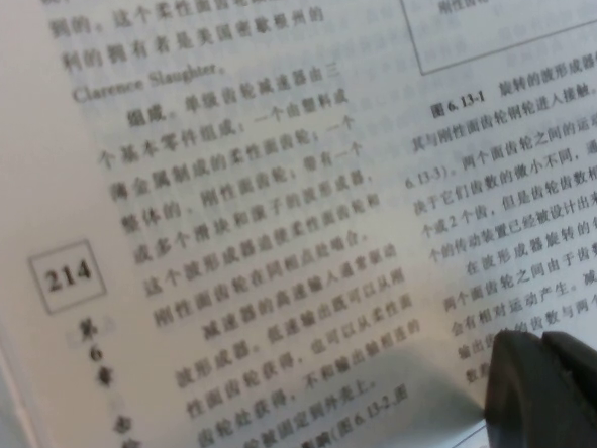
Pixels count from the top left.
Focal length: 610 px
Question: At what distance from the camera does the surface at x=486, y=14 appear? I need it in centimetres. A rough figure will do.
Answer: 12 centimetres

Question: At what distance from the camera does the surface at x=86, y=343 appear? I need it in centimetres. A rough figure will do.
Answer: 10 centimetres

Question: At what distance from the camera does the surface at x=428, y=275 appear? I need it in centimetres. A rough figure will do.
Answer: 12 centimetres

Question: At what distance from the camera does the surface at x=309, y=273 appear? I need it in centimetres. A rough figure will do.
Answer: 11 centimetres

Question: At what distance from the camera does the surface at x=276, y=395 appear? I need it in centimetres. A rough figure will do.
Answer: 11 centimetres

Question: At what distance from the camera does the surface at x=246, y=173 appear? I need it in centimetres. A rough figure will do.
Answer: 11 centimetres

